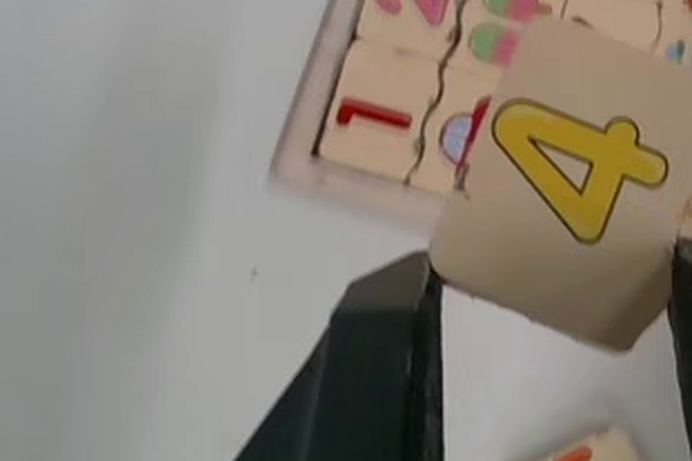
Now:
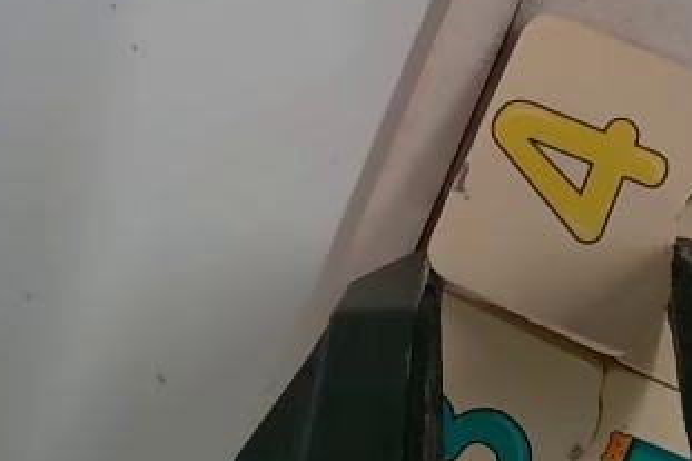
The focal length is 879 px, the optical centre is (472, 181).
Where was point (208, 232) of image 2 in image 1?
out of view
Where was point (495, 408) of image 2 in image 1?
out of view
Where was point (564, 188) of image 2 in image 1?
moved
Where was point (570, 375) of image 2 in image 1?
out of view
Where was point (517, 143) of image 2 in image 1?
moved
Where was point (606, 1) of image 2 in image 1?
out of view
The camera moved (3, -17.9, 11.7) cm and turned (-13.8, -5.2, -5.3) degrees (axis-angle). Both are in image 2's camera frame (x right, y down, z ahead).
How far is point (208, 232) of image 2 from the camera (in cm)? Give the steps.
Same point in image 1: out of view, so can't triangulate
Depth ≈ 11.8 cm
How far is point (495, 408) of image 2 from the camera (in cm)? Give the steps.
Same point in image 1: out of view, so can't triangulate
Depth ≈ 11.0 cm
